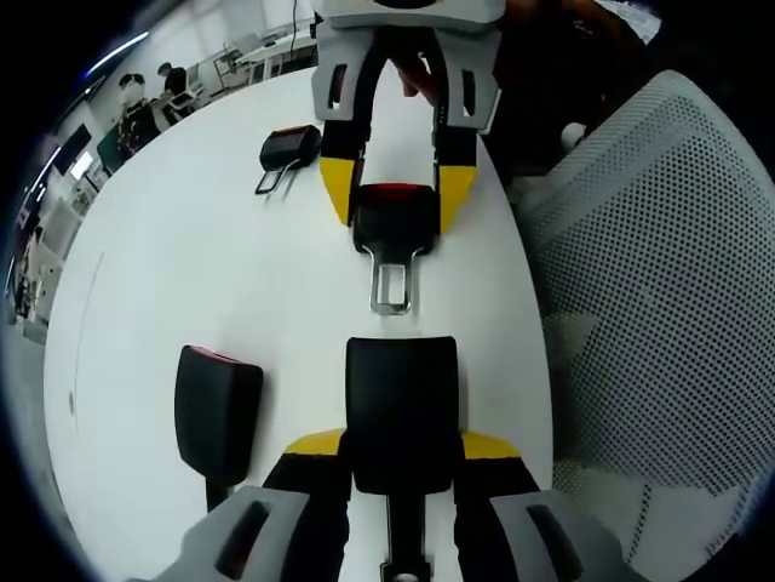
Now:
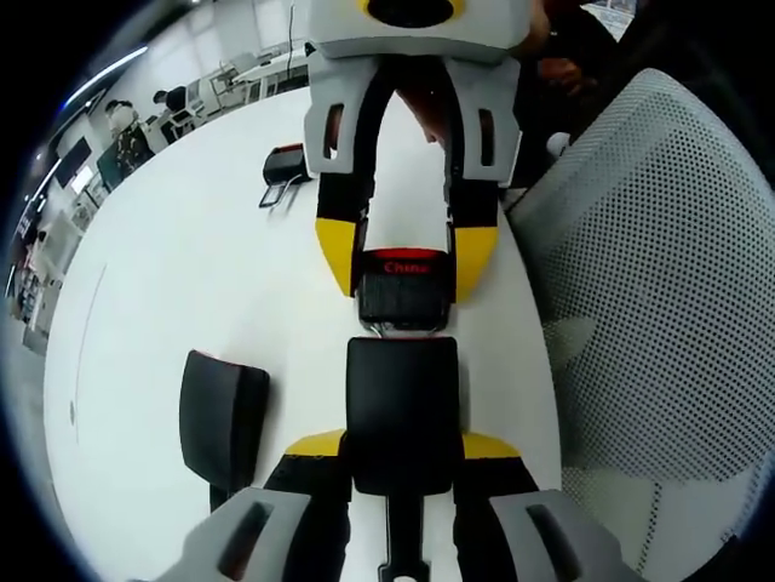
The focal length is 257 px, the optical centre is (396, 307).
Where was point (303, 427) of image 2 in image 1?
[300, 424]
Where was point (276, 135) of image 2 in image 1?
[276, 118]
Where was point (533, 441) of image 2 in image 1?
[529, 442]
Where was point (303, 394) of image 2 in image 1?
[298, 389]
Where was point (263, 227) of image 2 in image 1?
[259, 213]
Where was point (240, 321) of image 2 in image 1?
[235, 313]
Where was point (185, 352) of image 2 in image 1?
[180, 346]
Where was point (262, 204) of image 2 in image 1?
[258, 190]
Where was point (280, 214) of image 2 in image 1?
[277, 199]
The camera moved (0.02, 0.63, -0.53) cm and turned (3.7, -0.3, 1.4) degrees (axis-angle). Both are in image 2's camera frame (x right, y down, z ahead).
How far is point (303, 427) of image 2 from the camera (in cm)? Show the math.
In image 1: (300, 424)
Lens distortion: too large to triangulate
Depth ≈ 12.8 cm
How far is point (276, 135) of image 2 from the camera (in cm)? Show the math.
In image 1: (276, 118)
Lens distortion: too large to triangulate
Depth ≈ 25.9 cm
